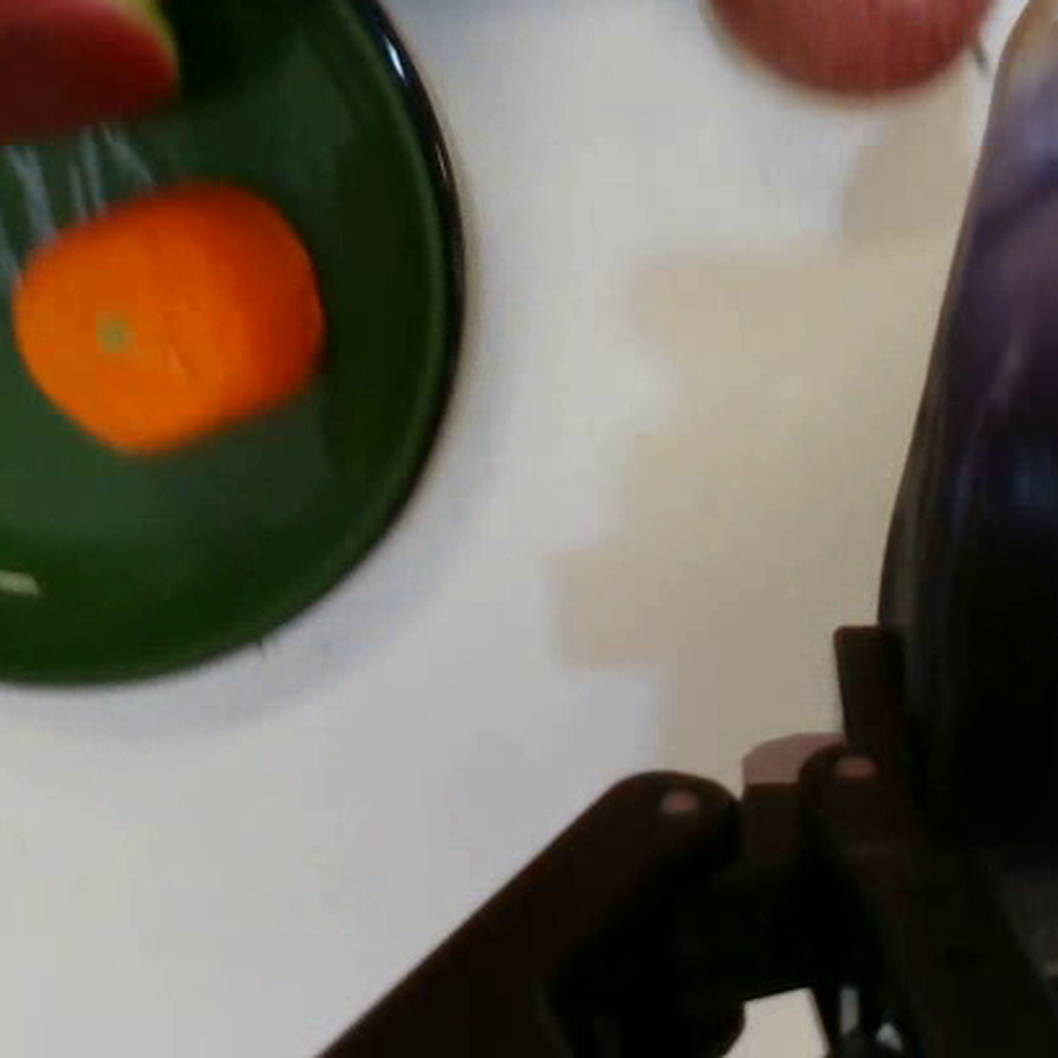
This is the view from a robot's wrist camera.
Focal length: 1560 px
the orange fruit at pixel 167,317 aperture needed: 7 cm
depth to the watermelon slice at pixel 29,32: 30 cm
farthest of the eggplant at pixel 1033,545 and the orange fruit at pixel 167,317: the orange fruit
